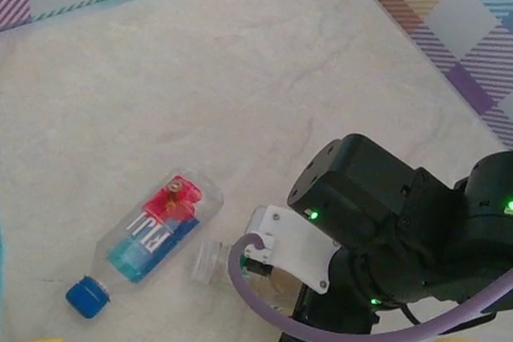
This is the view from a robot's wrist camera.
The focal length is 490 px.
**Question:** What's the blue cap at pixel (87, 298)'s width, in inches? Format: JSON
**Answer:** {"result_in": 1.2}

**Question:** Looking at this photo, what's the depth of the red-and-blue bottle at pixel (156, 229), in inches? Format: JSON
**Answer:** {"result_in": 16.5}

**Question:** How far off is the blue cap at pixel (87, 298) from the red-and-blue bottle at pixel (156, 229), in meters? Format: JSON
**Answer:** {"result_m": 0.079}

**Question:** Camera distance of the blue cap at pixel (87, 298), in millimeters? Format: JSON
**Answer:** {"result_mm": 393}

